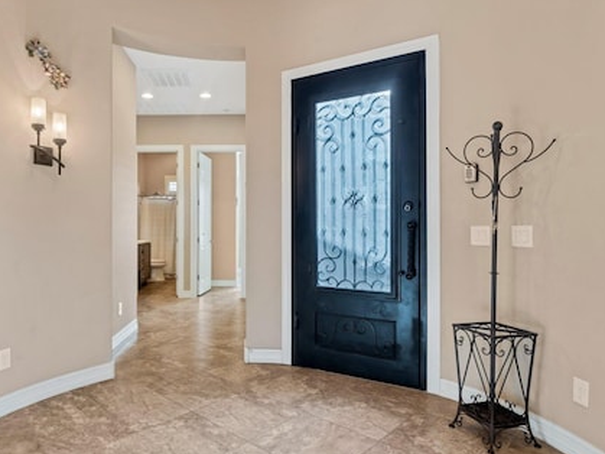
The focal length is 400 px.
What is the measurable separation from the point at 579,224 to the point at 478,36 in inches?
50.9

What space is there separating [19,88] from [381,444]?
9.90 feet

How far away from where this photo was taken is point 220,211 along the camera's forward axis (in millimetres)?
7418

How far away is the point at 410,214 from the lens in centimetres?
294

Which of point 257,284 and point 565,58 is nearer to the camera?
point 565,58

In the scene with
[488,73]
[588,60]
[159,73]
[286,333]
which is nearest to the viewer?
[588,60]

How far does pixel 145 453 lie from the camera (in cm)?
196

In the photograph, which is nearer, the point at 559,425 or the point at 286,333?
the point at 559,425

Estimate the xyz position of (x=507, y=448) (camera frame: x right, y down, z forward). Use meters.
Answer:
(1.04, 1.16, 2.28)

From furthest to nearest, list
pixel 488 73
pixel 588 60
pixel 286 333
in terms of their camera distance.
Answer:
pixel 286 333, pixel 488 73, pixel 588 60

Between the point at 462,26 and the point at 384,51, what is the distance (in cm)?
50

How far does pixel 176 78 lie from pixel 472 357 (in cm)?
411

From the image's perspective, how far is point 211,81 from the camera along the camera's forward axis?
4.78 meters

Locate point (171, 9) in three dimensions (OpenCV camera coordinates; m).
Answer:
(-1.06, -1.74, 3.07)

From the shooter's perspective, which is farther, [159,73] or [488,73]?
[159,73]

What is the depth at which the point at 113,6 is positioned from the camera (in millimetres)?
2840

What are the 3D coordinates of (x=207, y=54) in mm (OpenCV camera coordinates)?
(-837, -1490, 3356)

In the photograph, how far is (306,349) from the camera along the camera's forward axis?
3.33 metres

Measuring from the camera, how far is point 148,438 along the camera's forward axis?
6.89 ft

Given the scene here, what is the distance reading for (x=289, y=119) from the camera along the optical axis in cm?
331

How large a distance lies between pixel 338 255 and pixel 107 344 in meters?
1.94

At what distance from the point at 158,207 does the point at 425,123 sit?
6.44 metres

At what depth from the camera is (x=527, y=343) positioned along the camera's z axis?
2.48 meters
